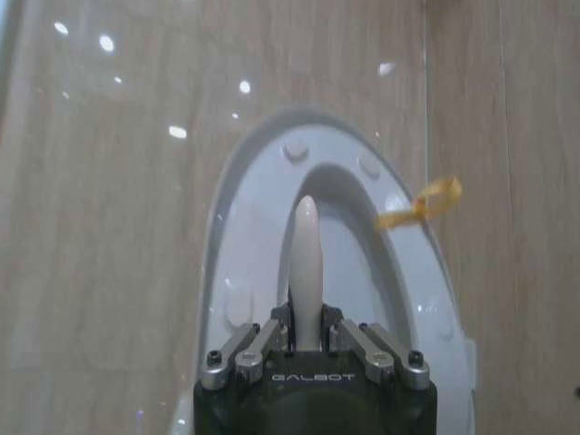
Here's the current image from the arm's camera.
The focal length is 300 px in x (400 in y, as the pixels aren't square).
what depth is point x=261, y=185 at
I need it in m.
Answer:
0.425 m
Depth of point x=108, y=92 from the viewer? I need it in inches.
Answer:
26.6 in
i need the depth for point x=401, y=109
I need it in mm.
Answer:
952 mm
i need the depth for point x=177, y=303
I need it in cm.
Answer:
64.1 cm
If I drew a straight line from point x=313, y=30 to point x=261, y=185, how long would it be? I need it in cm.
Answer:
63.8 cm
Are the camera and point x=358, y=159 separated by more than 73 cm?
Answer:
no
